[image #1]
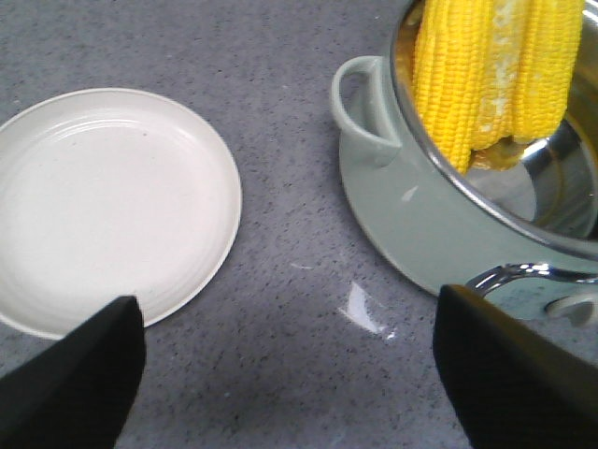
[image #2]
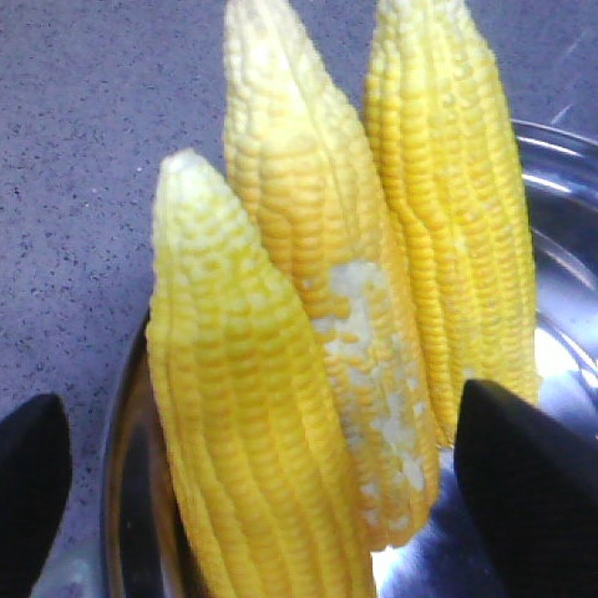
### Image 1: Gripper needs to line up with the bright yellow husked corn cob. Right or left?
Right

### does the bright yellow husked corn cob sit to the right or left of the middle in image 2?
Right

